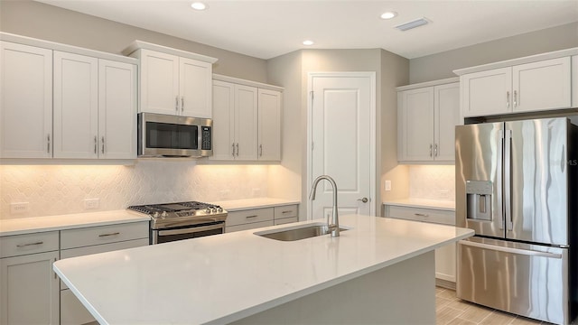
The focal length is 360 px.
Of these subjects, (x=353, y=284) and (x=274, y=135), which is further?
(x=274, y=135)

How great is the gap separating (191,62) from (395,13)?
200cm

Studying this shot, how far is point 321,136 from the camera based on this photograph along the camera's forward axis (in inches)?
171

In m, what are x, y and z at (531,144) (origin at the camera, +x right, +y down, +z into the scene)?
(2.09, -0.15, 3.13)

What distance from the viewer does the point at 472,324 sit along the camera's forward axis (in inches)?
123

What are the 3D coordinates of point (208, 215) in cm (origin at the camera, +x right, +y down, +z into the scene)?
(-76, 50, 343)

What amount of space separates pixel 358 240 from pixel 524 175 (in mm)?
1976

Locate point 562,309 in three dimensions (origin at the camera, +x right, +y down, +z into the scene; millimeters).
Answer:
(2249, 1208, 2990)

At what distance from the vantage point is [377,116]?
4.30 metres

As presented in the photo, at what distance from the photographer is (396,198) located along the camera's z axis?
4566mm

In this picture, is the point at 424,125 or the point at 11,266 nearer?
the point at 11,266

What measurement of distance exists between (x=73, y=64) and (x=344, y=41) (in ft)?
8.82

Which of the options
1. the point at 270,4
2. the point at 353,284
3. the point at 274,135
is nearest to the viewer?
the point at 353,284

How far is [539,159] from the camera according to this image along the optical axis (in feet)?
10.1

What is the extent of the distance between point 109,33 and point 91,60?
531 mm

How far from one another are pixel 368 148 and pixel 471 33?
162 cm

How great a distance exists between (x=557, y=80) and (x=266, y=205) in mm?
2987

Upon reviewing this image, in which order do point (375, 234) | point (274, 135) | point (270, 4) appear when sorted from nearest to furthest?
1. point (375, 234)
2. point (270, 4)
3. point (274, 135)

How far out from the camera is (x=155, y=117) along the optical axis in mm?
3369

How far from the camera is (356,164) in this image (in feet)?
14.2

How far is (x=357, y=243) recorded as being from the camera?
6.78ft

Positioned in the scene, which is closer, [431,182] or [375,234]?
[375,234]

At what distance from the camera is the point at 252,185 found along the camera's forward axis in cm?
466
